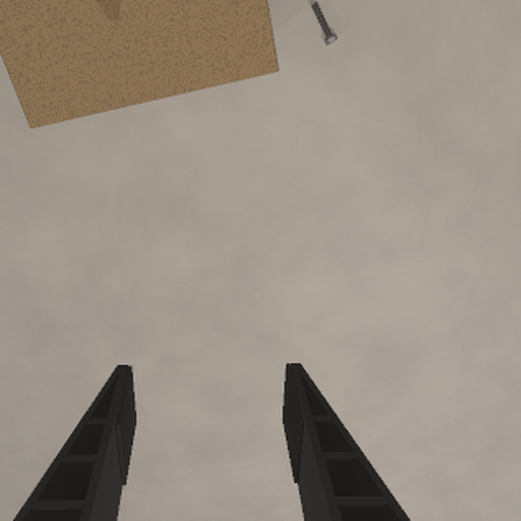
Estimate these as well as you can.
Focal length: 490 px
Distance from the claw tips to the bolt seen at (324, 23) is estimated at 21.6 cm.
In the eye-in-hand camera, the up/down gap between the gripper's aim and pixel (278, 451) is 26.2 cm down.
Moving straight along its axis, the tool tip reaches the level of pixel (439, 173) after 19.7 cm.
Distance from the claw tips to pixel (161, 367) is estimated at 27.4 cm.
